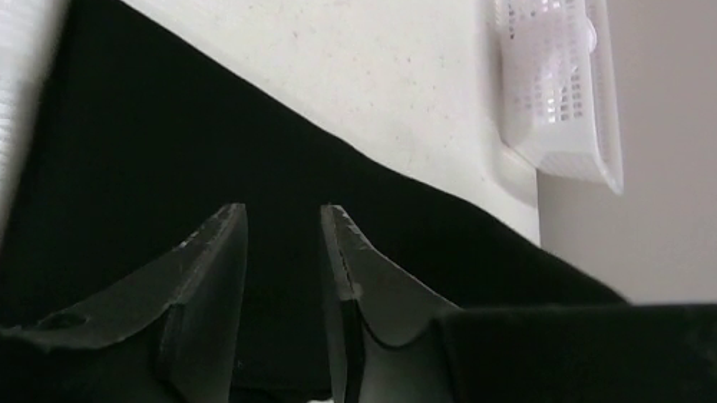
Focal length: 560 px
* **the black cloth at (181, 149) lateral offset from the jaws (cm):** 4.8 to the left
* **the black cloth at (181, 149) forward separation from the fingertips along the gripper's axis (cm):** 8.2
